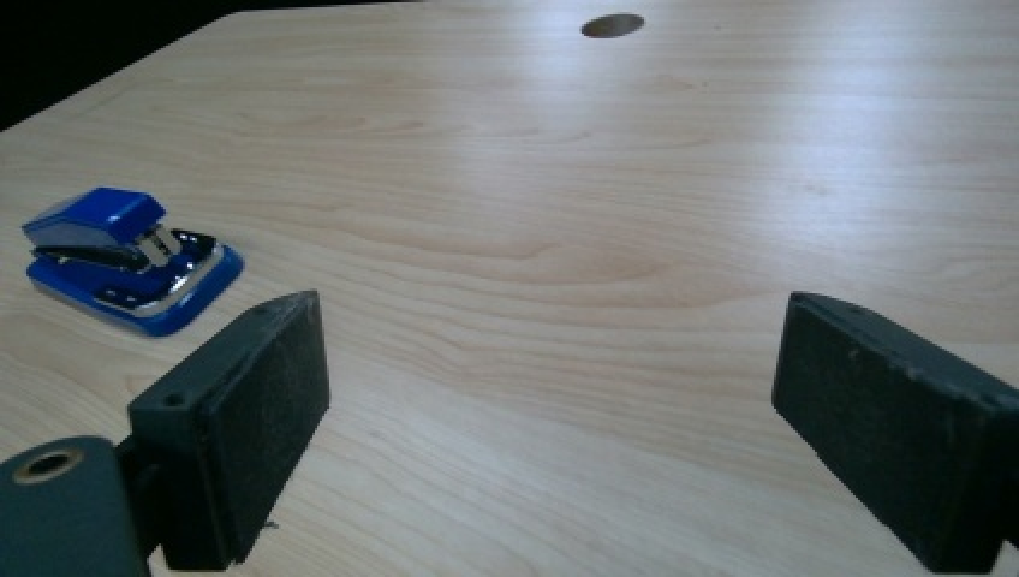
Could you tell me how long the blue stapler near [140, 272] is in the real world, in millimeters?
101 mm end to end.
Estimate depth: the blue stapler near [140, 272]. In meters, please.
0.25 m.
